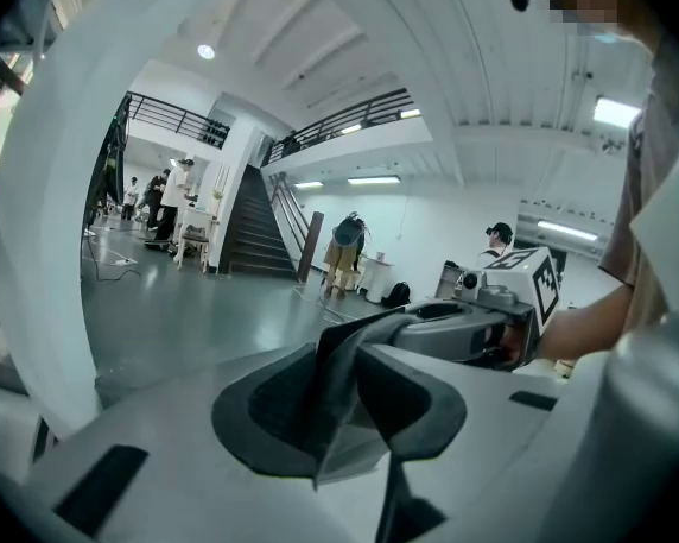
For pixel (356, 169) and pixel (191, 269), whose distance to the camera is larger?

pixel (356, 169)

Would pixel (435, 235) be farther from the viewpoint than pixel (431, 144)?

Yes

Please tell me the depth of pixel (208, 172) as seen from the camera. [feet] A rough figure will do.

10

